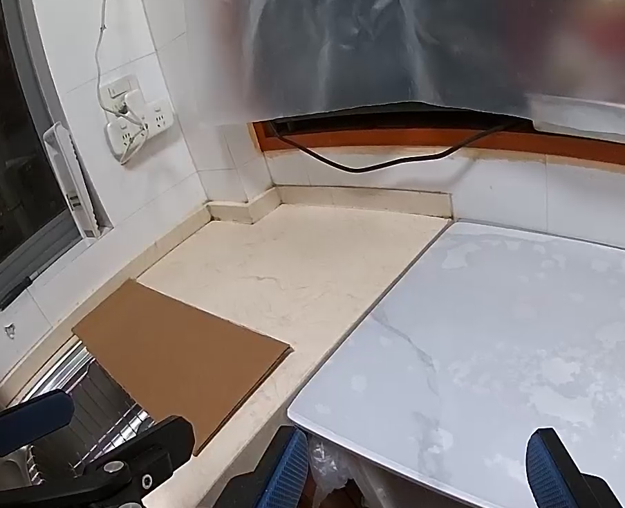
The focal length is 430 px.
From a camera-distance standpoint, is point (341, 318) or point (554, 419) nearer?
point (554, 419)

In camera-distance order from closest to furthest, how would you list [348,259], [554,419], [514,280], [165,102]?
[554,419]
[514,280]
[348,259]
[165,102]

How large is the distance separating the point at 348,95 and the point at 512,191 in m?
0.309

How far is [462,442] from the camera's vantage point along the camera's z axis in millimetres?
385

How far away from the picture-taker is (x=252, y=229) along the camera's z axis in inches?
36.69

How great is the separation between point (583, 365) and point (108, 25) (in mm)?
1114

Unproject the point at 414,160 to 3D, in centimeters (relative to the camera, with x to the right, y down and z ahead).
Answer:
(17.1, -16.4, 72.2)

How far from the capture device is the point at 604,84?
1.389 feet

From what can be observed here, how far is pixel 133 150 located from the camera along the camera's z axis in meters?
0.918

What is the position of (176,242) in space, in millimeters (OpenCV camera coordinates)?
(-339, -35, 1037)

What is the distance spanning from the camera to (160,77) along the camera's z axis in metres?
0.946

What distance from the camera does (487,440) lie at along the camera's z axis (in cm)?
37.5

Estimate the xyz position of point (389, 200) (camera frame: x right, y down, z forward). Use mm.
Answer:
(146, -105, 822)

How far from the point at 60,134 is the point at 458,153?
2.666ft

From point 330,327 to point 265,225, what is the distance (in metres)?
0.391

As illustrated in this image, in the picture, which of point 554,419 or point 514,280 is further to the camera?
point 514,280

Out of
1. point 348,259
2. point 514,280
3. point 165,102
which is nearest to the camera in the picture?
point 514,280

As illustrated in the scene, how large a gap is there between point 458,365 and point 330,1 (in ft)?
1.824

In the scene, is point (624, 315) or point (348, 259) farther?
point (348, 259)

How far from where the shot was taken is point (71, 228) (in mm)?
924

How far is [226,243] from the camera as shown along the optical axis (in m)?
0.925

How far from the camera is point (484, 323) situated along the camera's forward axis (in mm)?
502

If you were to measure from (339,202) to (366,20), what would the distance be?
0.415 meters
